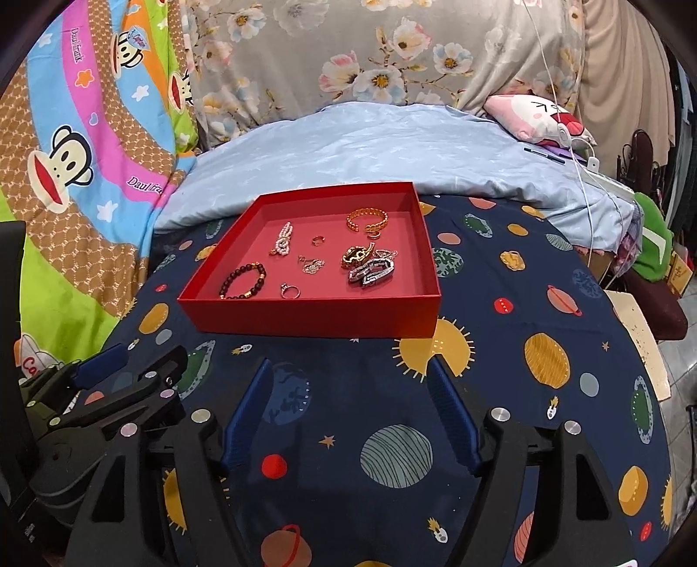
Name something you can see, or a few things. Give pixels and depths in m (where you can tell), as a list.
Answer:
- floral pillow [370,57]
- gold chain bracelet [367,220]
- white cable [563,134]
- dark bead bracelet [243,280]
- red tray [314,319]: 0.219 m
- pink plush [536,116]: 0.610 m

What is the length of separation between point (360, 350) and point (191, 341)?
0.597 ft

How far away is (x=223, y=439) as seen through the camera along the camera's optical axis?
0.062m

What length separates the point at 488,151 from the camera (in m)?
0.548

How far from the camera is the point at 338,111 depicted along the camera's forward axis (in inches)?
36.63

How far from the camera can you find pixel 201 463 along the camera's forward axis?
0.051 meters

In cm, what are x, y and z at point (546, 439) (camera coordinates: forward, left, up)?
(6.0, -6.3, -4.7)

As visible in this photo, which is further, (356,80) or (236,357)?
(356,80)

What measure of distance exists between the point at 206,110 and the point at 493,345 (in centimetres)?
131.8

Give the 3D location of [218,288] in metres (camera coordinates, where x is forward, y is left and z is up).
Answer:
(0.295, 0.157, 0.007)

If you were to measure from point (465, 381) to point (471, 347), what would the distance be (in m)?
0.034

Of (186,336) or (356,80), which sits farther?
(356,80)

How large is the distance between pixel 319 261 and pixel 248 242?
122 mm

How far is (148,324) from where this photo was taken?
0.918 feet

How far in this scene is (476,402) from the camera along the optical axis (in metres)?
0.078

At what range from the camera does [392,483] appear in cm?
14.4

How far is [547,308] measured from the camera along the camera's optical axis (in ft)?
0.740

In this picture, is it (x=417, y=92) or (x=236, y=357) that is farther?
(x=417, y=92)
